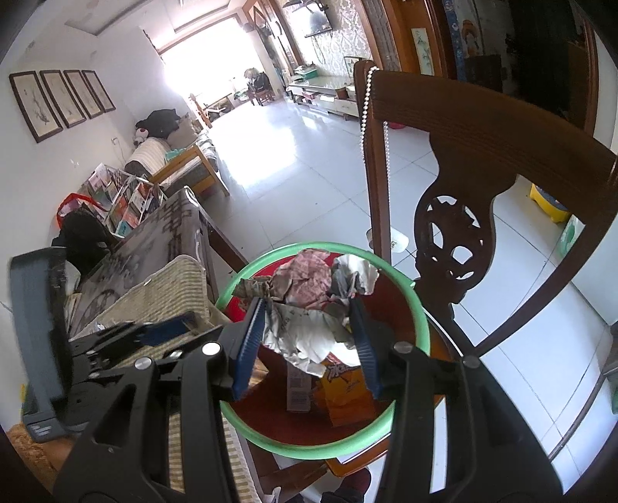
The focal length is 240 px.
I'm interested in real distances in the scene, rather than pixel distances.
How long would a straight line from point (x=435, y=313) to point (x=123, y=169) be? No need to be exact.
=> 2.4 m.
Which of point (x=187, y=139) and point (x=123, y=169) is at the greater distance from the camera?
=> Point (x=187, y=139).
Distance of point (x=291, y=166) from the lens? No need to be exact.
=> 2.1 m.
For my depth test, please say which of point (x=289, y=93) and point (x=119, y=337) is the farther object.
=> Point (x=289, y=93).
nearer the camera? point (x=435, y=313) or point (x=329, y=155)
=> Point (x=435, y=313).
